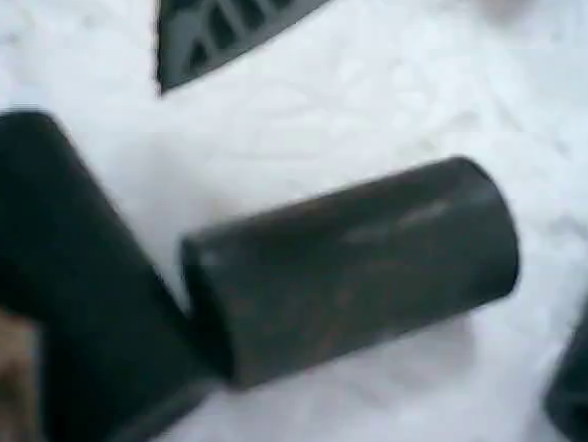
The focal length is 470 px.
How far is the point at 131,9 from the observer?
13.0 centimetres

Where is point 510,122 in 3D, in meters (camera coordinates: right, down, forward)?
(0.064, -0.029, 0.141)

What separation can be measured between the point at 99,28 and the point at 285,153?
0.061 metres

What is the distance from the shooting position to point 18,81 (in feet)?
0.437

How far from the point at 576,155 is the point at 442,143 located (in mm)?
41

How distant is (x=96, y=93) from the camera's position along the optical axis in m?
0.135

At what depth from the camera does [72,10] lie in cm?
12.9

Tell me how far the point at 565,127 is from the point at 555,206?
24 millimetres

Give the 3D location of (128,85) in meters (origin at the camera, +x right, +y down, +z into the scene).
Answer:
(-0.047, -0.038, 0.134)

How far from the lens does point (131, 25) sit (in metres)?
0.131

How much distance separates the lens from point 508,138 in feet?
0.463

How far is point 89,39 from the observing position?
0.131 meters

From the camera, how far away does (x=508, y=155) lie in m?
0.142

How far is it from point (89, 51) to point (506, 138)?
0.401 feet
